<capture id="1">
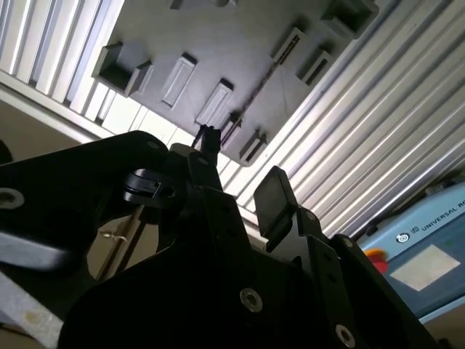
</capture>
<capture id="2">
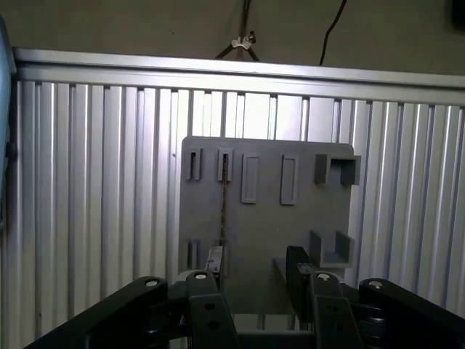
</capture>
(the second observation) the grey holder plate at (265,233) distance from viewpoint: 348 mm
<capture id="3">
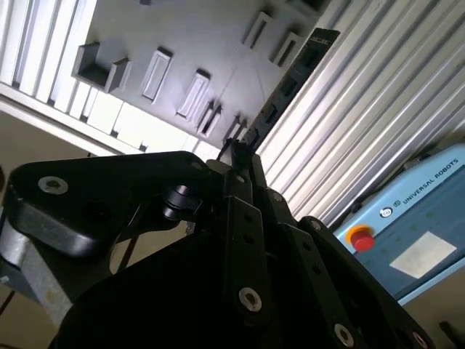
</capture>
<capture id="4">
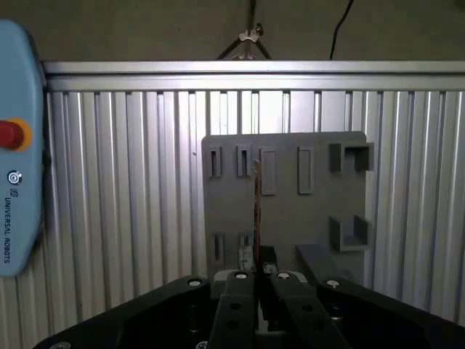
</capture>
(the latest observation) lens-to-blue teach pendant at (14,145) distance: 314 mm
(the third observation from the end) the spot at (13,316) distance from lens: 350 mm
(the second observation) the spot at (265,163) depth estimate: 340 mm
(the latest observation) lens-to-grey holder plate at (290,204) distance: 365 mm
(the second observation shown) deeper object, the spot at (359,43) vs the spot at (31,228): The spot at (359,43)
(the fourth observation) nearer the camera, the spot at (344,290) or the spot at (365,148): The spot at (344,290)
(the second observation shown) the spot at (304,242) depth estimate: 351 mm
